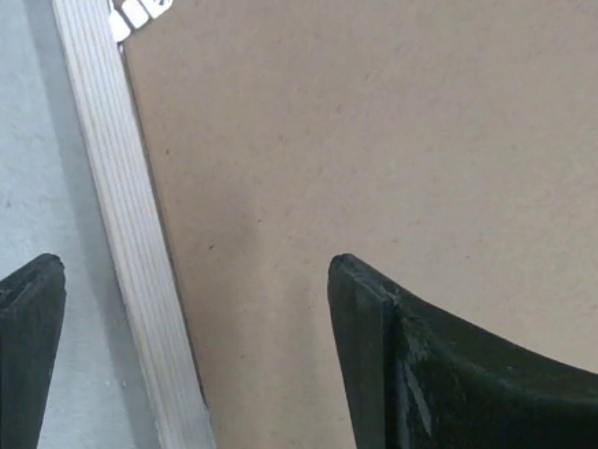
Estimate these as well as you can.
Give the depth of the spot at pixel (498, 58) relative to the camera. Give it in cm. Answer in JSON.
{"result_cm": 20.7}
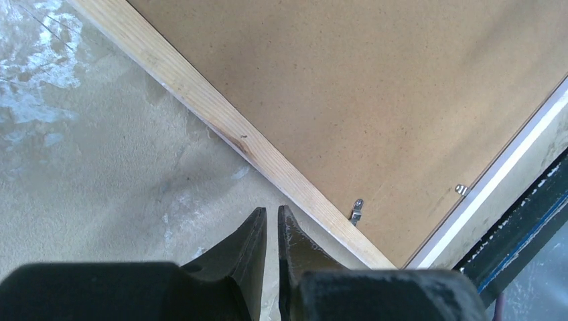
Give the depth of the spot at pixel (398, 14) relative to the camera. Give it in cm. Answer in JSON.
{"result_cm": 17.1}
